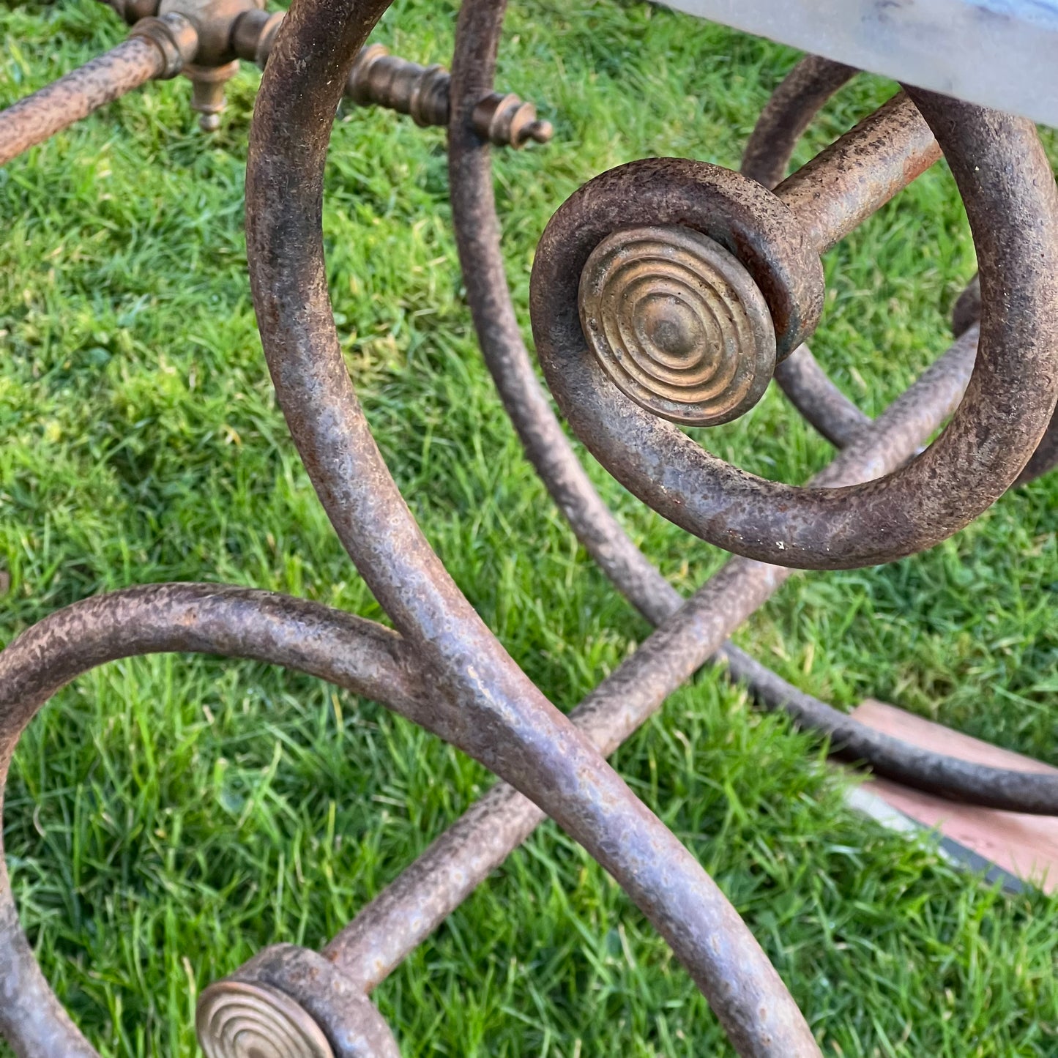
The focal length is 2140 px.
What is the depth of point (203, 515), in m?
1.115
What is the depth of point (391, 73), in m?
0.929
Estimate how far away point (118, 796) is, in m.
0.963
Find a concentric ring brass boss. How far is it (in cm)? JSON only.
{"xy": [677, 323], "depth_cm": 60.4}
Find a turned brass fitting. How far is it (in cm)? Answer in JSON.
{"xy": [433, 97], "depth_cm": 92.9}
